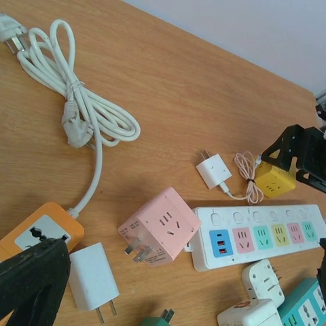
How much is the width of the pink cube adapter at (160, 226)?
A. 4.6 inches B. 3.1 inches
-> B.
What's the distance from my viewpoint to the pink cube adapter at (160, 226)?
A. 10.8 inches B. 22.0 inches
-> A.
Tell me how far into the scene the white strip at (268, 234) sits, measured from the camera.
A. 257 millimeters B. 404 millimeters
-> B.
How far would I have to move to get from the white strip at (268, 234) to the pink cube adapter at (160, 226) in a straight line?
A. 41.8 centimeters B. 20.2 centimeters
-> B.
